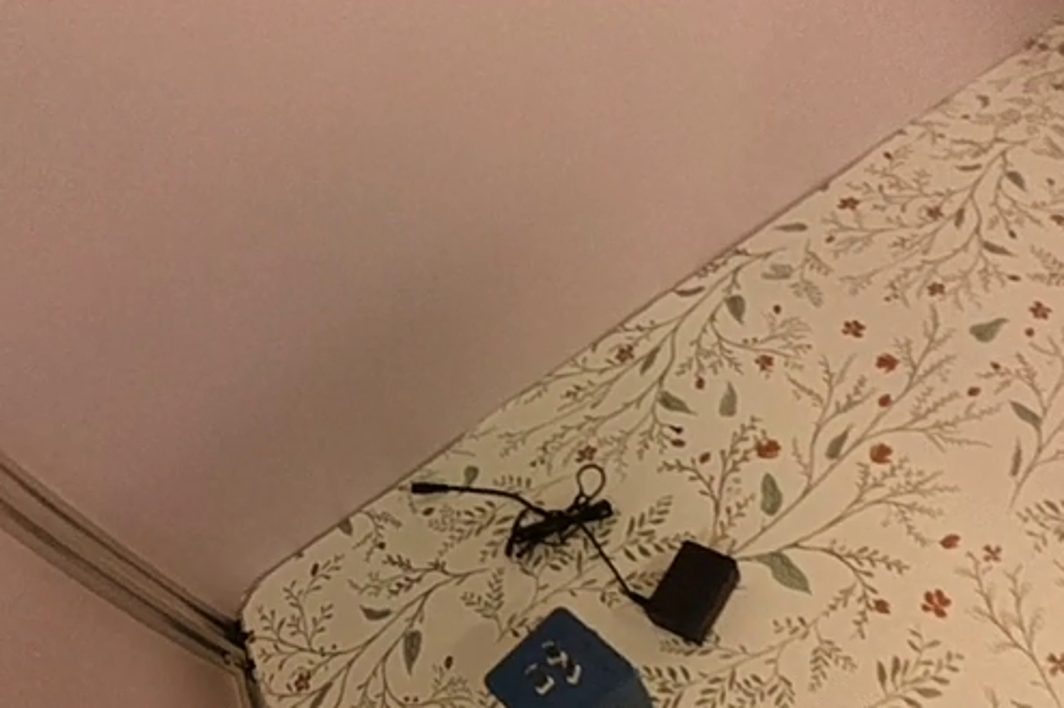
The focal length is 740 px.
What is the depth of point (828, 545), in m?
0.399
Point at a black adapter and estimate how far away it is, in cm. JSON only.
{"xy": [698, 584], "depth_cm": 39.4}
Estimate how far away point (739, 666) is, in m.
0.378
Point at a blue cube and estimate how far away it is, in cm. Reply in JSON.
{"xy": [565, 681], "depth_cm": 35.3}
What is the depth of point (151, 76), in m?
0.331
